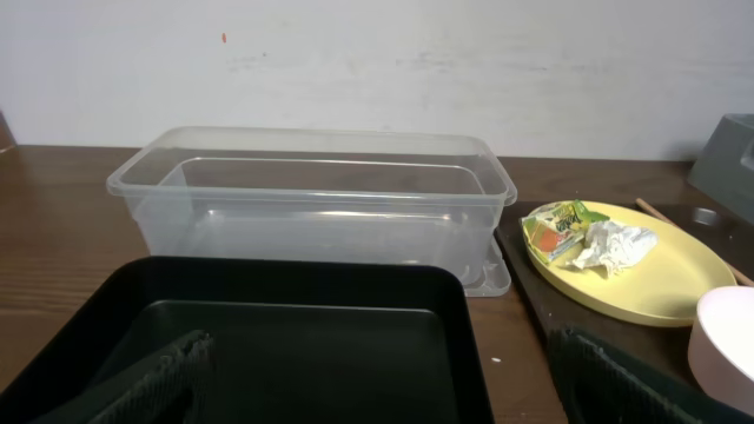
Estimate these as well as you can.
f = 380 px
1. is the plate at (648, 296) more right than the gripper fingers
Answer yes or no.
Yes
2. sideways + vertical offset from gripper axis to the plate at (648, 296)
The in-plane displacement from the gripper axis to the plate at (648, 296) amounts to 9.7 inches right and 5.8 inches down.
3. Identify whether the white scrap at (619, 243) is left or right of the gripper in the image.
In this image, the white scrap at (619, 243) sits on the gripper's right.
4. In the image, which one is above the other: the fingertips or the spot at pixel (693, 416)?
The fingertips appear above the spot at pixel (693, 416) in the image.
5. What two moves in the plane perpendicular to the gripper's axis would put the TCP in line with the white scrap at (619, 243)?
In the tool frame, pointing the fingers straight at the white scrap at (619, 243) calls for a shift of 9.1 inches right and 4.6 inches down.
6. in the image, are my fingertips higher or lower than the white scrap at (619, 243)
The fingertips are lower in the image.
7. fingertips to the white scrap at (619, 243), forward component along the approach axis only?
Only counting the approach direction, the white scrap at (619, 243) is forward of the fingertip plane by 9.7 inches.
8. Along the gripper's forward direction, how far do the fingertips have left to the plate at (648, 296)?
The approach-axis offset between the TCP and the plate at (648, 296) is 8.2 inches.
